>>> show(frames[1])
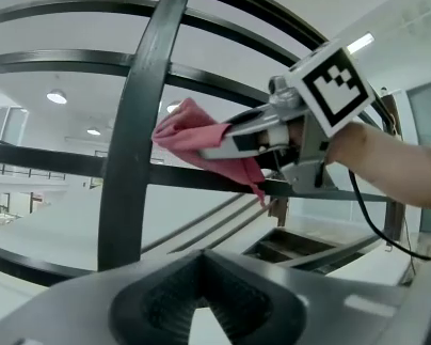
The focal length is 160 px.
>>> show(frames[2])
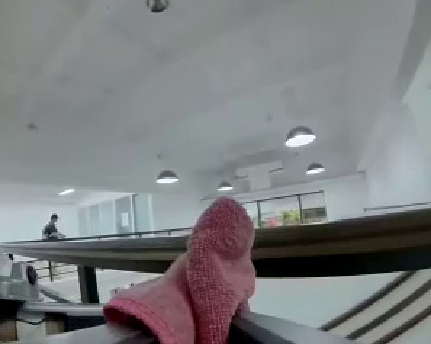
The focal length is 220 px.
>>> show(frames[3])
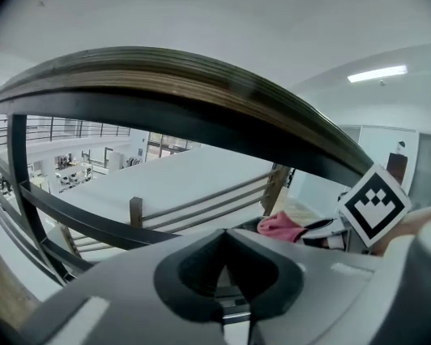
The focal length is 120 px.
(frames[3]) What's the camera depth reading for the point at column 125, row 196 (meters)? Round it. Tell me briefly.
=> Approximately 1.5 meters.
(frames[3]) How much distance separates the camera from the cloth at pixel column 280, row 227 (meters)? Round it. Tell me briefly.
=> That's 0.2 meters.
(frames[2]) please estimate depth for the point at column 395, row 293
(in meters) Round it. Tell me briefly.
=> About 1.1 meters from the camera.
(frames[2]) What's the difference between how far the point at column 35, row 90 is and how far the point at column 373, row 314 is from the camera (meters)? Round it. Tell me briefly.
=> Around 1.7 meters deeper.
